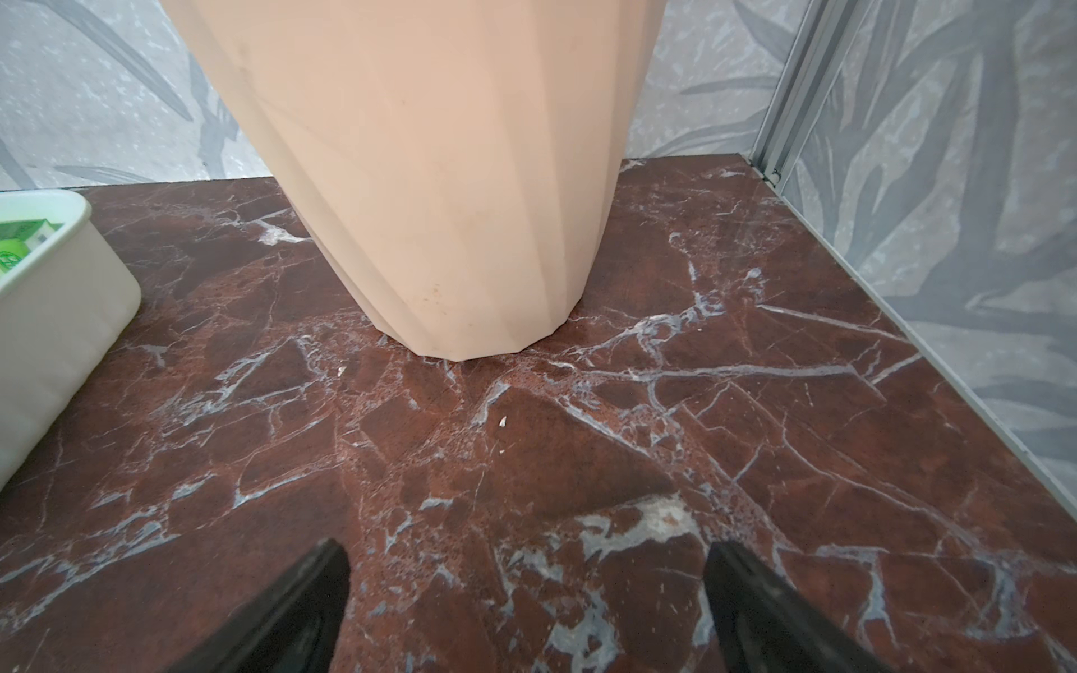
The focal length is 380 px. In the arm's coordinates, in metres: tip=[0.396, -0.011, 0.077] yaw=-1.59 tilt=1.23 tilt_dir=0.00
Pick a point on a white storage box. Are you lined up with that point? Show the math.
White storage box: pixel (80, 276)
Going straight down, the gripper lands at: (534, 614)
Gap right in the picture ≈ -0.264 m
Gap up in the picture ≈ 0.145 m
Picture right, in the arm's axes = (cos(yaw), sin(yaw)) = (cos(-1.59), sin(-1.59)) = (-0.019, -1.000)
Picture up, in the arm's axes = (-sin(yaw), cos(yaw)) = (1.000, -0.019)
Move = gap right × picture right + gap up × picture up = -0.264 × (-0.019, -1.000) + 0.145 × (1.000, -0.019) = (0.150, 0.261) m
New position = tip + move = (0.396, -0.011) + (0.150, 0.261) = (0.546, 0.250) m
Length of the move = √(0.150² + 0.261²) = 0.301 m
Lined up (within 0.02 m)? 0.301 ≥ 0.02, so no
